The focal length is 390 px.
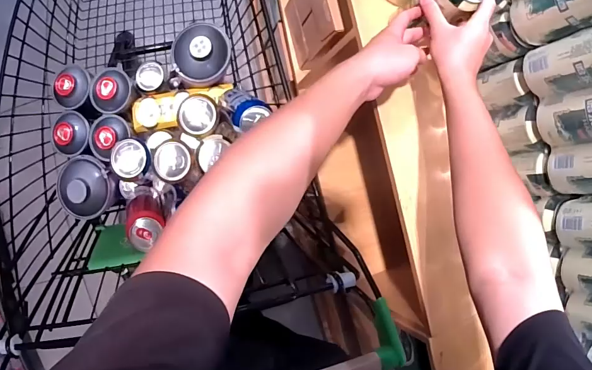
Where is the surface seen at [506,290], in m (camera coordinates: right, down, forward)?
(0.180, 0.095, 0.293)

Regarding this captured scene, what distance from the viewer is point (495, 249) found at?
316 millimetres

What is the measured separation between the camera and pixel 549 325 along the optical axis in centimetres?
24.0

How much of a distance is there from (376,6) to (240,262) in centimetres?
45.9

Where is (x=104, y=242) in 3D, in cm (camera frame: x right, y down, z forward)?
(-34.2, 10.1, 61.9)

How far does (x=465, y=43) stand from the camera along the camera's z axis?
39.7 centimetres

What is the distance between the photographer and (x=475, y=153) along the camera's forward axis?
36.0 cm

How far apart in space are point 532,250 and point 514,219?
3.4 cm

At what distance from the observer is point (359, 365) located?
0.40 metres

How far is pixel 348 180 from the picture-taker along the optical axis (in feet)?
3.06

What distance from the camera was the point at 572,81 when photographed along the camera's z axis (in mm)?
348

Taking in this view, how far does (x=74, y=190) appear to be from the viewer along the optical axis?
22.62 inches

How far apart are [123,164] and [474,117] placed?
471 mm

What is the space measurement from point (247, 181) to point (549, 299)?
26.9 cm

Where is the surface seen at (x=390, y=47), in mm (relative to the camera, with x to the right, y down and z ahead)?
(98, -148, 387)

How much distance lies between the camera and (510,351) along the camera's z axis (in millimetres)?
252
